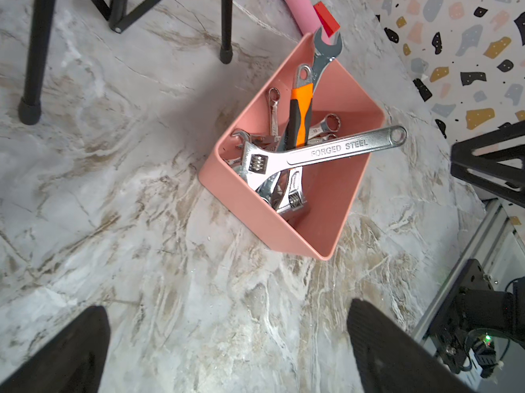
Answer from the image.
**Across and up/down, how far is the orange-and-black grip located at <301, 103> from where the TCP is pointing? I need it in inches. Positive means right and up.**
3.3, 0.2

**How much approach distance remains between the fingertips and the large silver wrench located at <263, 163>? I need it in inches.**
8.3

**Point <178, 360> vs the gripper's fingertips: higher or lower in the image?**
lower

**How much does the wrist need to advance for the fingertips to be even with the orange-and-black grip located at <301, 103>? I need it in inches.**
9.9

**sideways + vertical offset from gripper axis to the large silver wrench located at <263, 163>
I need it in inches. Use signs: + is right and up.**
1.5, -1.9

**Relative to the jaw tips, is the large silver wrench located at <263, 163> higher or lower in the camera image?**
higher

